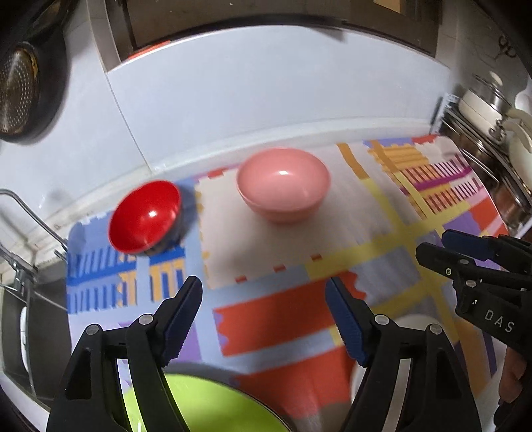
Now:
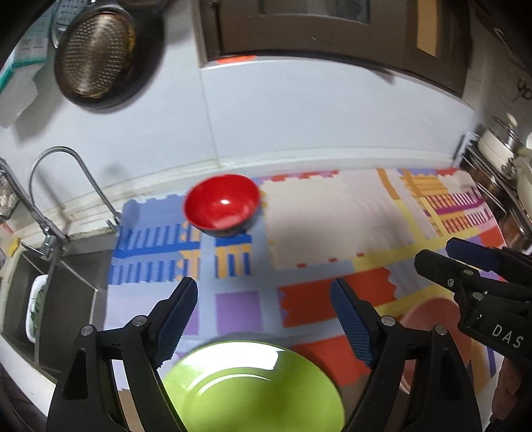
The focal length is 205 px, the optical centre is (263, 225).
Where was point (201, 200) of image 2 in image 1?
[127, 216]
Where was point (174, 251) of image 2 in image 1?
[114, 274]
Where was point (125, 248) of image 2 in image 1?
[76, 274]
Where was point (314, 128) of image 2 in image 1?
[249, 107]
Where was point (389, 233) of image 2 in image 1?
[356, 223]
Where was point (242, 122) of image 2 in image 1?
[162, 118]
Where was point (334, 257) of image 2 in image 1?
[281, 264]
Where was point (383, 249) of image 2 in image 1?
[348, 245]
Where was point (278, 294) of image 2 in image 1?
[215, 318]
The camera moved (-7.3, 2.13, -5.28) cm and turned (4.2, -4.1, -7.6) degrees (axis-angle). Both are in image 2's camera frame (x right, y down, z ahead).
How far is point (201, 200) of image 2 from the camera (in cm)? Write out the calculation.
In image 1: (127, 216)
Lens distortion: too large to triangulate
Estimated depth ≈ 31.9 cm
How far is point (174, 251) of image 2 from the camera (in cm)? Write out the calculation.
In image 1: (114, 274)
Lens distortion: too large to triangulate
Estimated depth ≈ 30.9 cm
